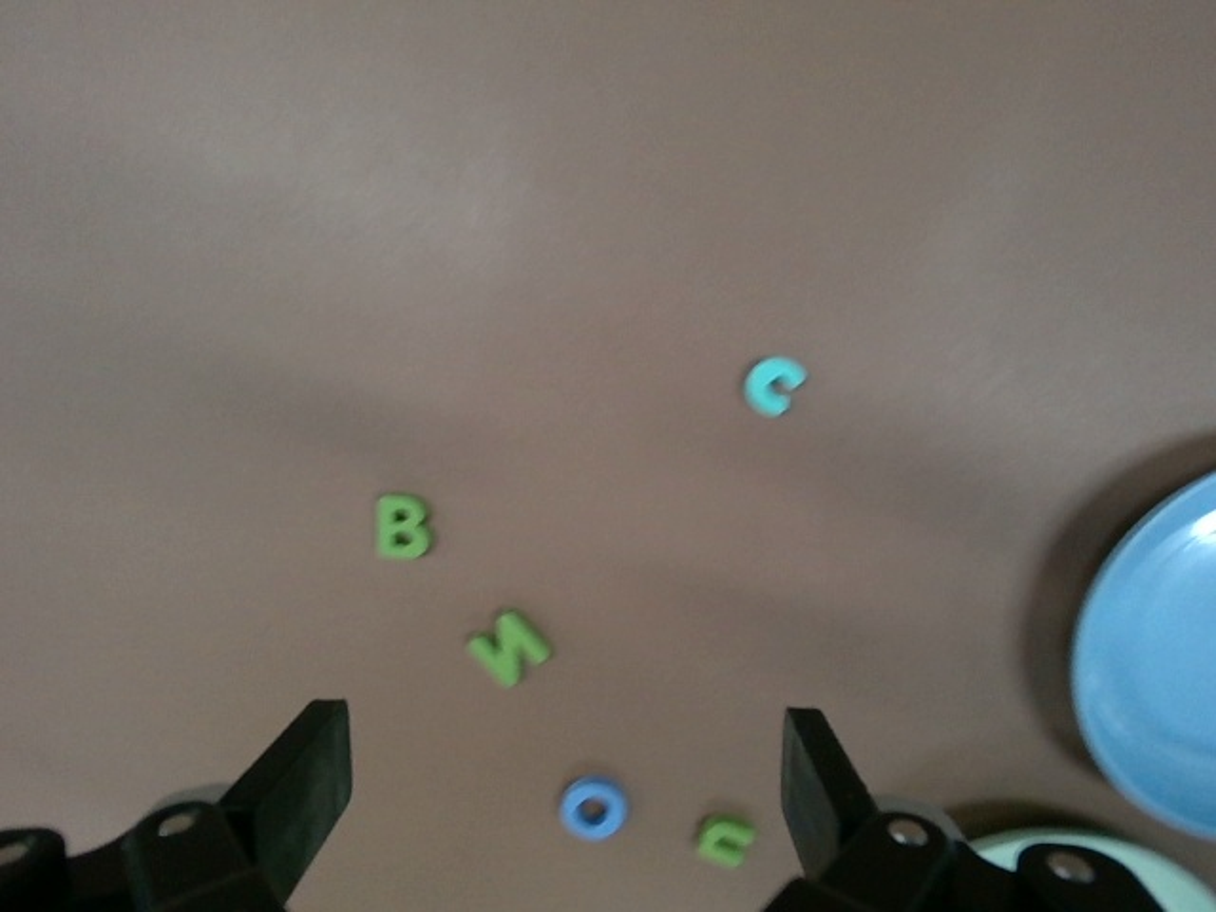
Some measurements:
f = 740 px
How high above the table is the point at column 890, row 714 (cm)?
0
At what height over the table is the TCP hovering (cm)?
20
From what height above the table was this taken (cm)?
35
